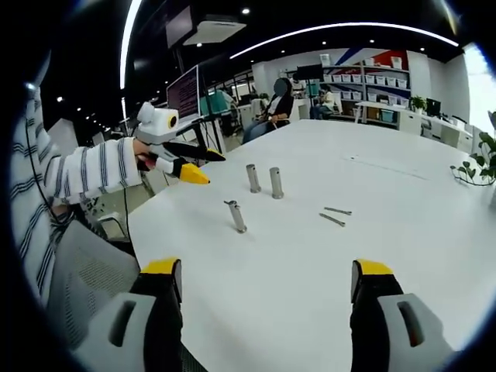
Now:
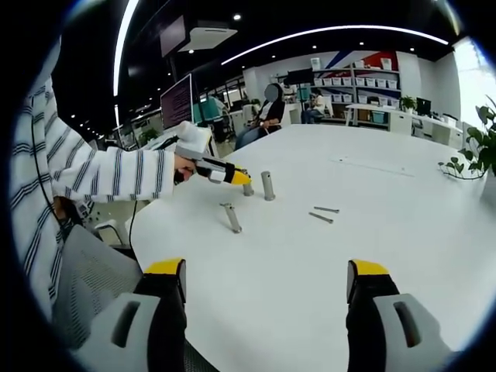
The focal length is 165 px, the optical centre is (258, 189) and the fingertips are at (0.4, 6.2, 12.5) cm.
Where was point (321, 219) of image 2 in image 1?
[332, 221]
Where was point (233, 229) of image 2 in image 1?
[238, 228]
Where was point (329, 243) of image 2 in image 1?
[340, 247]
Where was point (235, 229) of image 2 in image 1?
[240, 228]
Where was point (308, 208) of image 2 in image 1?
[318, 208]
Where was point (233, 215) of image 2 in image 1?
[238, 214]
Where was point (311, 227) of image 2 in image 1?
[321, 228]
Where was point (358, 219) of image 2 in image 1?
[370, 222]
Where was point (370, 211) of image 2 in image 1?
[382, 213]
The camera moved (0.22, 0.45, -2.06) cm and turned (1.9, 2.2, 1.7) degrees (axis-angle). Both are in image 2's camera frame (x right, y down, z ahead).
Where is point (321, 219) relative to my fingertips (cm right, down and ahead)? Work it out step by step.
Match in image 1: (332, 221)
Lens distortion: small
With the camera's turn undone = (332, 221) rotated by (-1.9, -2.2, -1.7) degrees = (326, 224)
Shift in x = 326 − 321 = 5 px, too small to triangulate
Depth by eye ≈ 28.7 cm
Right of the camera ≈ 11.8 cm
Down from the camera ≈ 5.6 cm
Offset = (right, down, depth) − fingertips = (11.8, 5.6, 28.7) − (0.4, 6.2, 12.5) = (11.4, -0.6, 16.2) cm
Would the fingertips close on that exact spot? no
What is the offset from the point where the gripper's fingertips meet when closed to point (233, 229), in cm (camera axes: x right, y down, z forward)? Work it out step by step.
Match in image 1: (238, 228)
Lens distortion: small
With the camera's turn undone = (238, 228) rotated by (-1.9, -2.2, -1.7) degrees = (233, 235)
Shift in y = 235 − 229 = 6 px, too small to triangulate
Depth by eye ≈ 30.0 cm
Right of the camera = (x − centre x) × depth / focal length = (233 − 258) × 30.0 / 165 = -4.5 cm
Down from the camera = (y − centre y) × depth / focal length = (229 − 189) × 30.0 / 165 = 7.3 cm
Offset = (right, down, depth) − fingertips = (-4.5, 7.3, 30.0) − (0.4, 6.2, 12.5) = (-4.9, 1.1, 17.5) cm
Would the fingertips close on that exact spot? no
